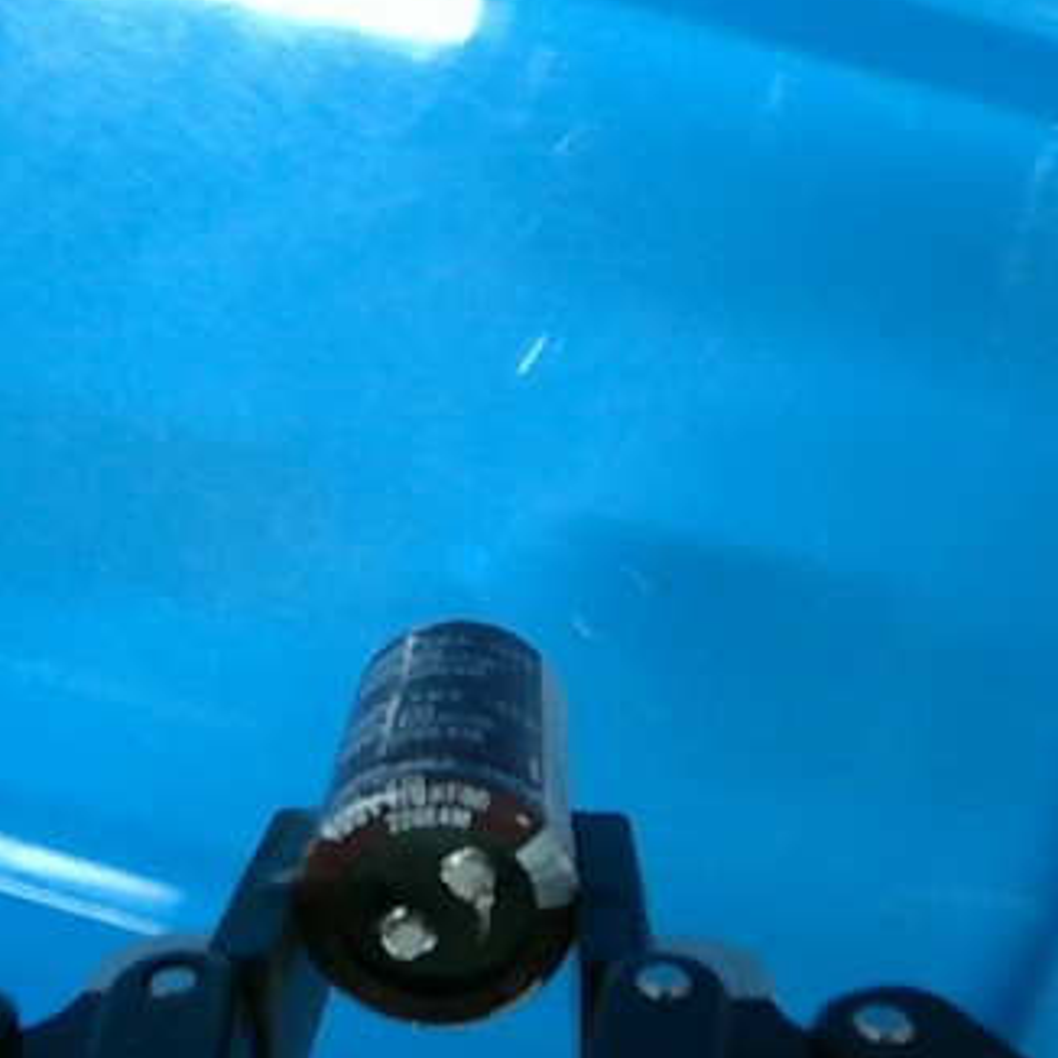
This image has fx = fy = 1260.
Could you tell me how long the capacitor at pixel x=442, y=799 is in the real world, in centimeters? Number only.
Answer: 4.9
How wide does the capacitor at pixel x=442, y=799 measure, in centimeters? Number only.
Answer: 2.8
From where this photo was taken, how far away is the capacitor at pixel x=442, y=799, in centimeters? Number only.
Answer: 13.3
